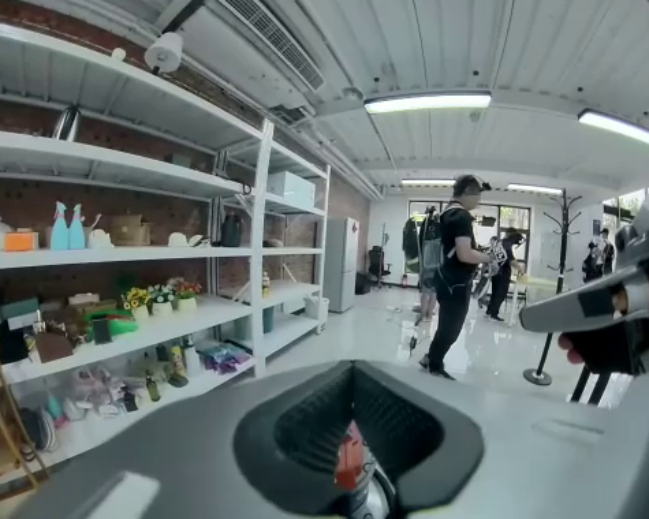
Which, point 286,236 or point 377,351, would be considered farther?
point 286,236

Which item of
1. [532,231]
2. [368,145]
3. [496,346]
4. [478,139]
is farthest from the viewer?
[532,231]

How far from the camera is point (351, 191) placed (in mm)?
4671

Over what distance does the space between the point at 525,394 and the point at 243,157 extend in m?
3.210

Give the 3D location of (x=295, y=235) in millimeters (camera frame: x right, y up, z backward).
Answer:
(-404, 335, -2900)

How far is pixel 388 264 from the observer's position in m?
5.617

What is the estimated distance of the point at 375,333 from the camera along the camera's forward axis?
2.386m

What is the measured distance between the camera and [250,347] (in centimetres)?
163.3

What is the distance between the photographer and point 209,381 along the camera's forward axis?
3.724ft

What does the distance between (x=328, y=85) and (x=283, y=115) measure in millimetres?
638

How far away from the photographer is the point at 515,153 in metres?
2.377

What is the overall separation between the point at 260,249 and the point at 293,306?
5.155 ft

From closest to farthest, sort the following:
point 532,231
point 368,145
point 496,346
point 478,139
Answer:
point 496,346 < point 478,139 < point 368,145 < point 532,231

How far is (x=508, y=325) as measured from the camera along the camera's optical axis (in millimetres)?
2406

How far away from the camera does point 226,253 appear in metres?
1.223

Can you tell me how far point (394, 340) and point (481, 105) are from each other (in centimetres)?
260.3

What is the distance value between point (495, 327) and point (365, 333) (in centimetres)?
210.6

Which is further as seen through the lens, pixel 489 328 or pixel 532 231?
pixel 532 231

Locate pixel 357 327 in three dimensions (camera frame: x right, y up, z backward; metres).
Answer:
(0.421, -0.900, -2.618)

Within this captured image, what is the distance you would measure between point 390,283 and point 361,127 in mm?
4127

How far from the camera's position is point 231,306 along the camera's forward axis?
4.644ft

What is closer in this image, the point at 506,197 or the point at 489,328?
the point at 489,328

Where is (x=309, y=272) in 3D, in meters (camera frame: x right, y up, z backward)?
(-0.241, -0.206, -3.288)
